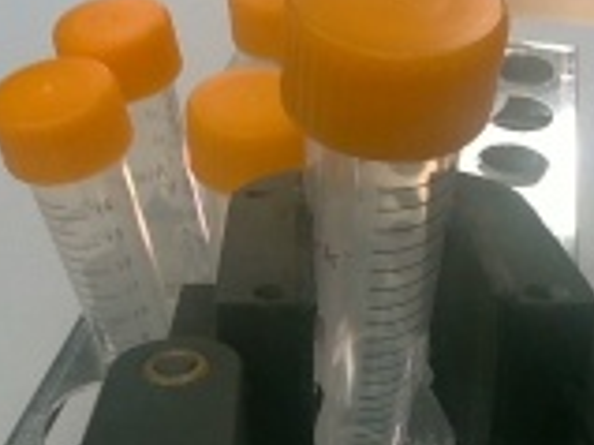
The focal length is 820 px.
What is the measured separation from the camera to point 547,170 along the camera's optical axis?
0.202m

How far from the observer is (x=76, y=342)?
16.4cm

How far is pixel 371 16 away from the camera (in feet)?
0.221

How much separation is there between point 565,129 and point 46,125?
0.142 metres

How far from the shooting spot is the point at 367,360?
0.309ft

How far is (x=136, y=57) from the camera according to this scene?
0.458 feet

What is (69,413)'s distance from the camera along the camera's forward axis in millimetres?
152

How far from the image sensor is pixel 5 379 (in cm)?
25.0

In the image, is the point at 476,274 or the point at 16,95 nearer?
the point at 476,274

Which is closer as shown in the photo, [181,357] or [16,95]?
[181,357]

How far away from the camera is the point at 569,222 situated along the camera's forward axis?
0.611ft

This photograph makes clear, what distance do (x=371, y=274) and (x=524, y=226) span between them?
1.8cm

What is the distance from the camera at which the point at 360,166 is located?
2.92 inches

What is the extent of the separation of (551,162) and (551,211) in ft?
0.064

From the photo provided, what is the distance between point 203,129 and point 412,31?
58mm

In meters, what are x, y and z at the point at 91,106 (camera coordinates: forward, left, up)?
(0.125, 0.031, 0.018)

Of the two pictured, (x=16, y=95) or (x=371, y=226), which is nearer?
(x=371, y=226)

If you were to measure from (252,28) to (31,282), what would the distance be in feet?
0.533

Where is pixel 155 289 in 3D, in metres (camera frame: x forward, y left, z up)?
(0.156, 0.027, -0.013)

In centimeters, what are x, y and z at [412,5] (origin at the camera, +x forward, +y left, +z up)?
(6.8, -1.0, 1.8)

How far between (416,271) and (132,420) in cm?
3.5
